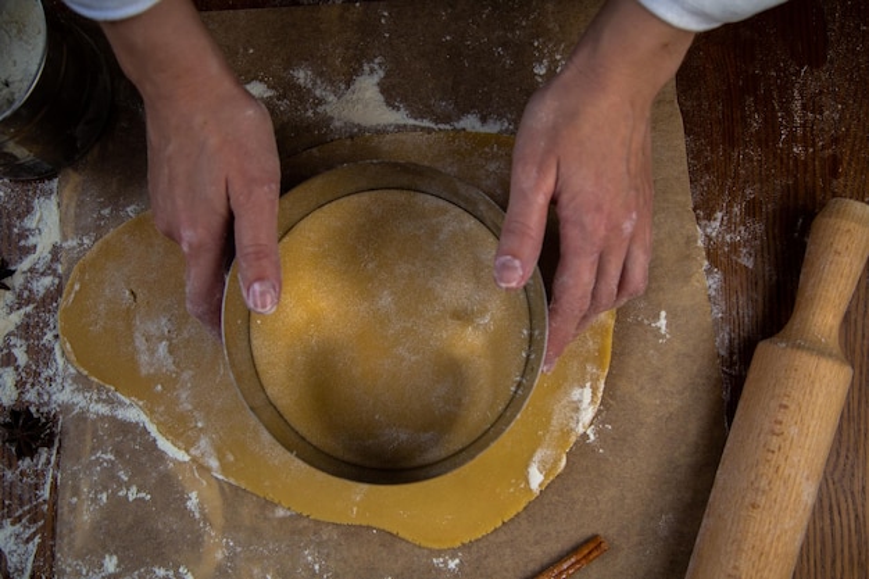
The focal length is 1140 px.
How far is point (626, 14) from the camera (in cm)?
55.1
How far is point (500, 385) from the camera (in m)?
0.61
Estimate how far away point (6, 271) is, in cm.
66.7
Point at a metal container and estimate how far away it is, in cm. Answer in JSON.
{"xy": [301, 211], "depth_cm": 62.1}
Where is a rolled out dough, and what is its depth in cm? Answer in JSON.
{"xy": [239, 447], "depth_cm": 64.0}
